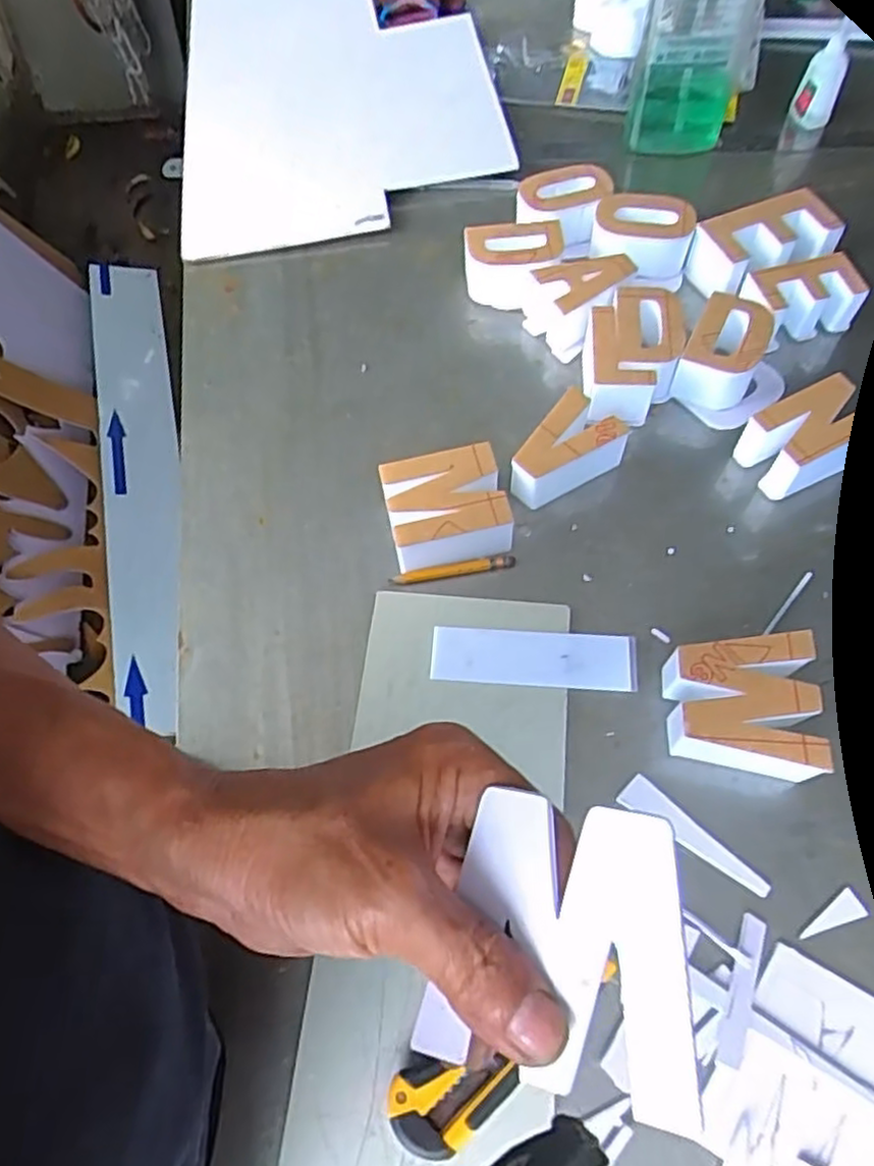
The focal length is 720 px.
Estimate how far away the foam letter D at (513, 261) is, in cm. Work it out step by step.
Edges: (463, 256), (562, 256)
Actual size parallel to the image plane ≈ 8.8 cm
Size in pixels = 562 - 463 = 99 px
Depth = focal length × actual size / size in pixels = 720 × 8.8 / 99 = 64.0 cm
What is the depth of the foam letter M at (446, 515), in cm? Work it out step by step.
Edges: (389, 525), (508, 499)
Actual size parallel to the image plane ≈ 8.8 cm
Size in pixels = √((508 - 389)² + (525 - 499)²) = 122 px
Depth = focal length × actual size / size in pixels = 720 × 8.8 / 122 = 51.9 cm
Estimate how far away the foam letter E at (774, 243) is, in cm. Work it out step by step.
Edges: (685, 277), (841, 220)
Actual size parallel to the image plane ≈ 14.7 cm
Size in pixels = √((841 - 685)² + (277 - 220)²) = 166 px
Depth = focal length × actual size / size in pixels = 720 × 14.7 / 166 = 63.8 cm
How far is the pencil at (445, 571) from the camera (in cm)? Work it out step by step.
Edges: (390, 582), (516, 560)
Actual size parallel to the image plane ≈ 9.3 cm
Size in pixels = √((516 - 390)² + (582 - 560)²) = 128 px
Depth = focal length × actual size / size in pixels = 720 × 9.3 / 128 = 52.3 cm
